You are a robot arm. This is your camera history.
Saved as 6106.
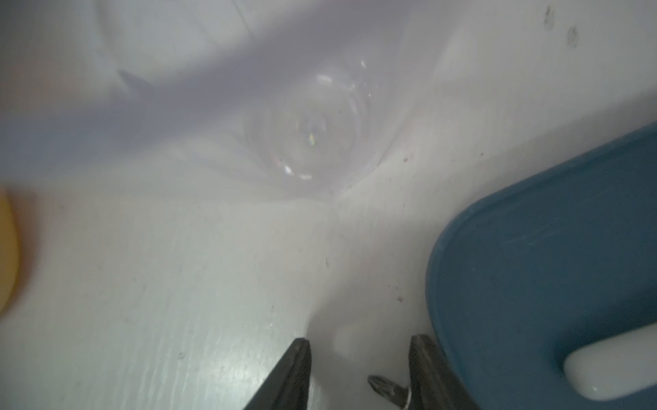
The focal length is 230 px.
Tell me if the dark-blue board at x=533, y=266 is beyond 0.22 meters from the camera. no
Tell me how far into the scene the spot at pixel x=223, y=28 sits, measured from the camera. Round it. About 0.11 meters.
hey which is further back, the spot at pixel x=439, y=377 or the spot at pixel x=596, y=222 It's the spot at pixel x=596, y=222.
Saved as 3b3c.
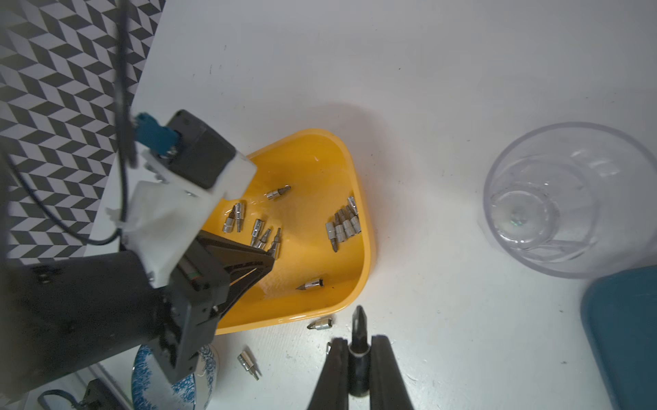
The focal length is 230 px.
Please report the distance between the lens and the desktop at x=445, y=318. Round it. About 0.22 meters.
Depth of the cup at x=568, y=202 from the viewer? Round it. Approximately 0.20 meters.
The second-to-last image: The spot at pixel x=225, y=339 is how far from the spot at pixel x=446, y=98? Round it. Roughly 0.14 meters in a straight line.
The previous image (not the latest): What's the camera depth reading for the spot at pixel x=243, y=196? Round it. Maybe 0.10 meters.
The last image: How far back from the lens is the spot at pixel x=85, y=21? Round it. Depth: 0.41 meters.
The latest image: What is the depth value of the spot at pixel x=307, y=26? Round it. The camera is 0.32 meters from the spot at pixel x=307, y=26.
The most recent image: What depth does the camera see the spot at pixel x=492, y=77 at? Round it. Depth: 0.23 meters.
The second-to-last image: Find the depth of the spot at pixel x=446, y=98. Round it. Looks like 0.11 meters.
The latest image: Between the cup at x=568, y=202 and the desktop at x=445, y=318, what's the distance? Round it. Close to 0.15 meters.
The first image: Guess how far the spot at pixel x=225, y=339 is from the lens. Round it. Somewhere near 0.10 meters.
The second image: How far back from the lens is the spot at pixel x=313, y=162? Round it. Depth: 0.27 meters.
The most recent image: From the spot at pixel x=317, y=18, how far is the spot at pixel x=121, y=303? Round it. Roughly 0.37 meters in a straight line.
